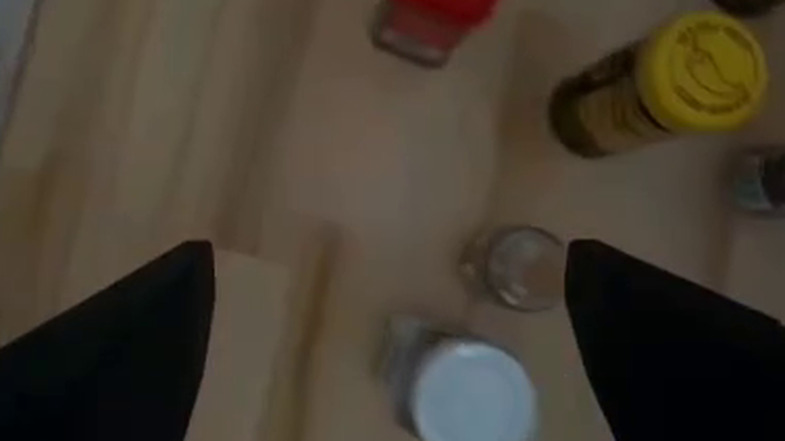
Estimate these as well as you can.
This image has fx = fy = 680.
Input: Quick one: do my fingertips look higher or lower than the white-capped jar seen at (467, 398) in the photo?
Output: higher
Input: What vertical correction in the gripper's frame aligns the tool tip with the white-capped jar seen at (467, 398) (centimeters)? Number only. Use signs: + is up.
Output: -11.3
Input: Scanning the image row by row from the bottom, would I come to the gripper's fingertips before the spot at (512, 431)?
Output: no
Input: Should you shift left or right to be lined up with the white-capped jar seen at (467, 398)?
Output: right
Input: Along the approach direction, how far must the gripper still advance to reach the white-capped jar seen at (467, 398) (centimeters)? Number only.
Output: 10.7
